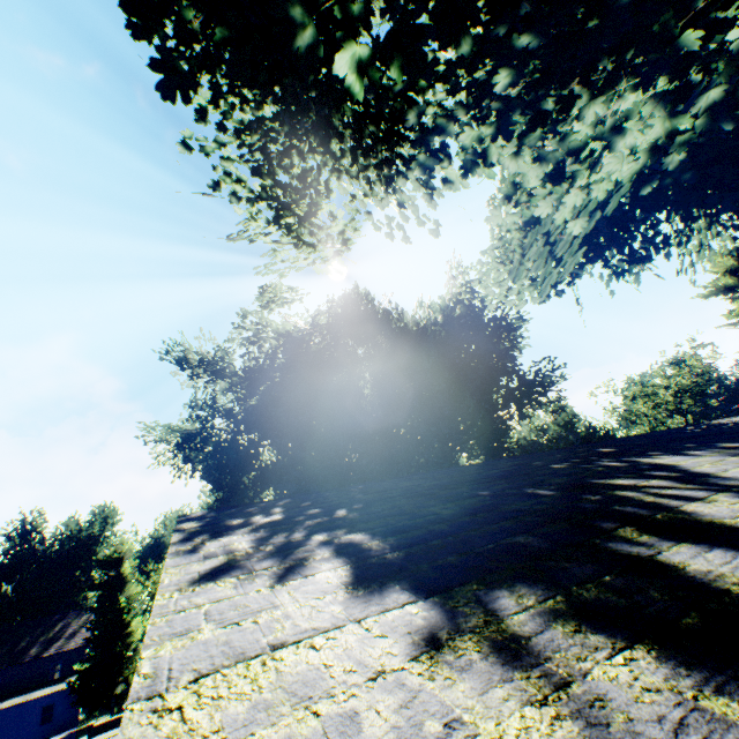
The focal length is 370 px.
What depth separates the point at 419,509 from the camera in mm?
3648

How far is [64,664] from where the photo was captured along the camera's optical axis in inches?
1640

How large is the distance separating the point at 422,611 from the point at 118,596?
51.4 metres

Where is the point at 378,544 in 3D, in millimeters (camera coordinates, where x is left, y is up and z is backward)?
(-60, -1215, -2566)

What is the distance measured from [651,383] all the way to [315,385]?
5156cm

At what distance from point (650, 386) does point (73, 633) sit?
260 ft

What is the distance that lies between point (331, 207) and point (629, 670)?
40.9 feet

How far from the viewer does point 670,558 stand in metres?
1.68

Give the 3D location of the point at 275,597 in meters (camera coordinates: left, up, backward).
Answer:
(0.47, -1.13, -1.83)

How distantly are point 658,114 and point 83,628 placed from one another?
6595 centimetres

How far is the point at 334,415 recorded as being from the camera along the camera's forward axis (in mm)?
20844

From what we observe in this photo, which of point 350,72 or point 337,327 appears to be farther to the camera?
point 337,327

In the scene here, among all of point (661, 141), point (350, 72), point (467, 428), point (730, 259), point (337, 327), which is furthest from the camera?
point (730, 259)

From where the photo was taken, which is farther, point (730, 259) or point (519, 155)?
point (730, 259)

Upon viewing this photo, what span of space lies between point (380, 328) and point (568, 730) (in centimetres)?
2146

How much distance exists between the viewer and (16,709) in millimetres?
35312

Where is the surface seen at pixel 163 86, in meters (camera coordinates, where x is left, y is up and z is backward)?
(2.05, 2.82, -3.67)

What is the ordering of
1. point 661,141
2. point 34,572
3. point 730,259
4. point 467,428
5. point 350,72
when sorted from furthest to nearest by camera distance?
point 34,572 → point 730,259 → point 467,428 → point 661,141 → point 350,72

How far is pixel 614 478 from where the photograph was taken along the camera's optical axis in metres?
3.96

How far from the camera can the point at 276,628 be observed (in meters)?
1.49

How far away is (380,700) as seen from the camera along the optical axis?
992 millimetres

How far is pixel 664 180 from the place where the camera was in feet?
23.9

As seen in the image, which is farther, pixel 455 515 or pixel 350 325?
pixel 350 325
